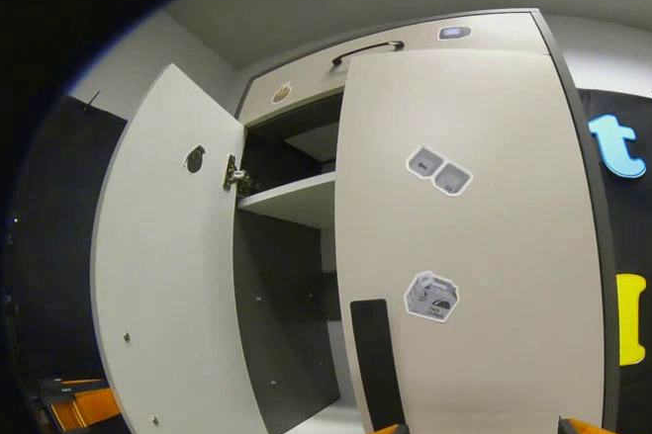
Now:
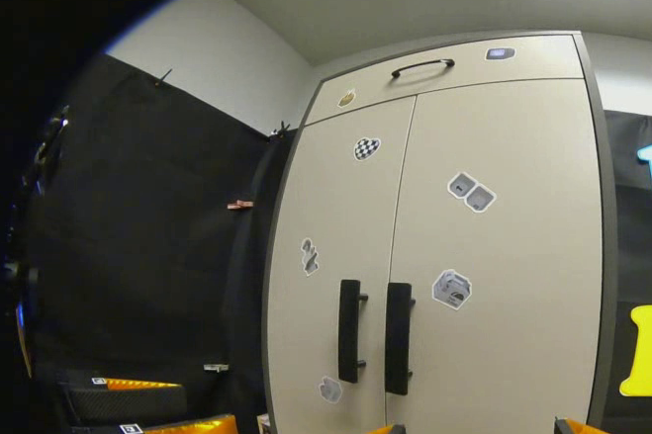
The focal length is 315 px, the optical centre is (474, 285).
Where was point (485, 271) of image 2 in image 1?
[467, 256]
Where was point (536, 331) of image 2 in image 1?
[538, 320]
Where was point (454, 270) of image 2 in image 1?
[430, 264]
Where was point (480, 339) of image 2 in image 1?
[478, 336]
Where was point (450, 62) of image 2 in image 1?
[399, 44]
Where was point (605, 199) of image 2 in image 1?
[591, 172]
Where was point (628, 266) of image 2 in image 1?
hidden
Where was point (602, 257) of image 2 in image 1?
[594, 234]
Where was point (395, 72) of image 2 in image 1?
[336, 59]
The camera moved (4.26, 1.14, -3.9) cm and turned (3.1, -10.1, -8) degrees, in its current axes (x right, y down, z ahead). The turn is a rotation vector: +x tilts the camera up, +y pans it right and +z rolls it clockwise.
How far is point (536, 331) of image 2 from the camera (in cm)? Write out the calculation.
Match in image 1: (538, 320)
Lens distortion: too large to triangulate
Estimated depth ≈ 33.0 cm
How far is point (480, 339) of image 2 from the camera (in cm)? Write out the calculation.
Match in image 1: (478, 336)
Lens distortion: too large to triangulate
Estimated depth ≈ 34.7 cm
